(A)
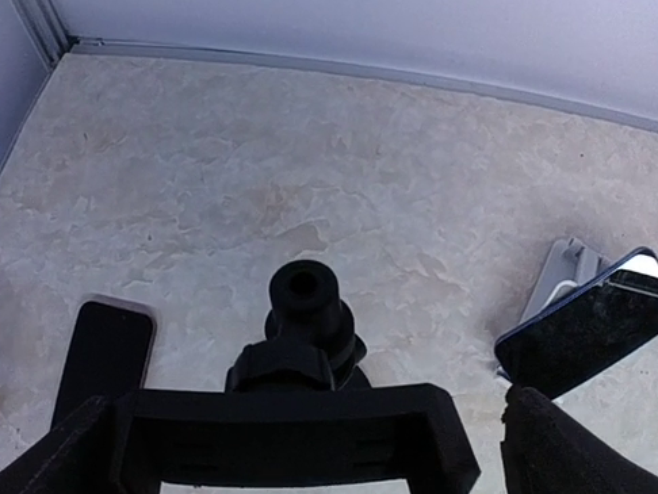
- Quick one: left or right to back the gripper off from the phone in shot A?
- Left.
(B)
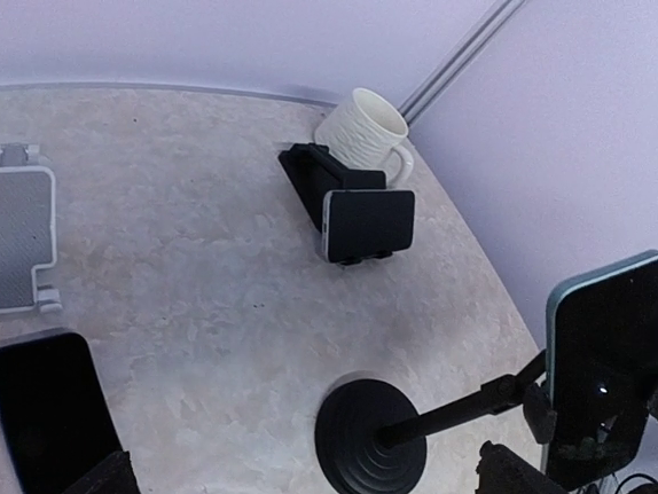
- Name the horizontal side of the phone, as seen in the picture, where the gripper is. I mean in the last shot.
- Left.
